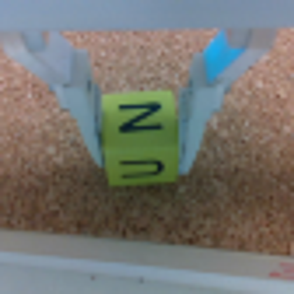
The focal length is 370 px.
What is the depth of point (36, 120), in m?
0.22
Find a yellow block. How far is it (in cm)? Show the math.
Pixel: (141, 131)
Edge pixels: (103, 138), (176, 138)
Span in pixels = 176 - 103 = 73 px
Actual span: about 3.5 cm
Distance = focal length * actual span / span in pixels = 370 * 3.5 / 73 = 17.7 cm
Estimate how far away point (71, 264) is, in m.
0.24
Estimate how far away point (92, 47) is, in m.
0.25
